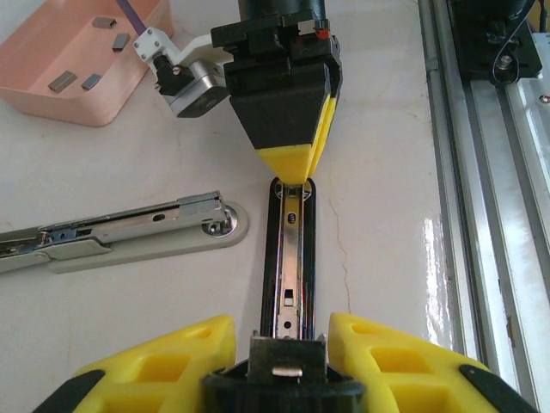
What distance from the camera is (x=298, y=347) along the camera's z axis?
6.6 cm

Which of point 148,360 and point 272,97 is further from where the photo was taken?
point 272,97

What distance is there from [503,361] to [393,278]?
79mm

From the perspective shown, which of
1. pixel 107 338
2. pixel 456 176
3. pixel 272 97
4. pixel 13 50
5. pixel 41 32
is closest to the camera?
pixel 272 97

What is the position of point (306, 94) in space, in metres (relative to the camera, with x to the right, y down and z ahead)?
(0.018, -0.064, 0.195)

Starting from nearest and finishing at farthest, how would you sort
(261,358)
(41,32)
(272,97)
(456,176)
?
(261,358) < (272,97) < (456,176) < (41,32)

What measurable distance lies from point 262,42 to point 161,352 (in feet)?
0.546

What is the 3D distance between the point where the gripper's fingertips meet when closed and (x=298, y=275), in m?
0.132

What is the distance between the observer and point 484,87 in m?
0.317

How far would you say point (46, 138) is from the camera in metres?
0.324

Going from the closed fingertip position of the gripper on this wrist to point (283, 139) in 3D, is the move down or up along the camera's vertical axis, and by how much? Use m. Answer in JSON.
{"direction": "up", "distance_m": 0.075}

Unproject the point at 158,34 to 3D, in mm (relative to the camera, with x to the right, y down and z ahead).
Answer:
(-79, -116, 226)

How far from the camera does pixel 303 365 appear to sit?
64 mm

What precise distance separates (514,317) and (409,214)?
0.093m

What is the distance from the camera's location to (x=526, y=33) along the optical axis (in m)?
0.333

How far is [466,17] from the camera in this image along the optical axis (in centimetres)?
34.6

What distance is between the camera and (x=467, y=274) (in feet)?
0.768

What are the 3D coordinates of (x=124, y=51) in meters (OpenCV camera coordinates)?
(-0.142, -0.145, 0.314)

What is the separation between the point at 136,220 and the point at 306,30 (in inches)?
6.60

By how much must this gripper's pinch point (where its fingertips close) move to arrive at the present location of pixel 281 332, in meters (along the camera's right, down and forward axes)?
(0.002, 0.044, 0.118)

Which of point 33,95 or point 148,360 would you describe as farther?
point 33,95

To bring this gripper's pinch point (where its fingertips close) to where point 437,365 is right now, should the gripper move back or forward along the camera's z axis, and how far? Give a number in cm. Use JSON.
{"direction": "back", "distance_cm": 3.0}

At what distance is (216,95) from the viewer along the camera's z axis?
0.821 ft

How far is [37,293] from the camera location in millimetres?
248

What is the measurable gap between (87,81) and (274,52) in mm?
260

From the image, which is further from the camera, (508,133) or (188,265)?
(508,133)

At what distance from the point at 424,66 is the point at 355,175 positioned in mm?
151
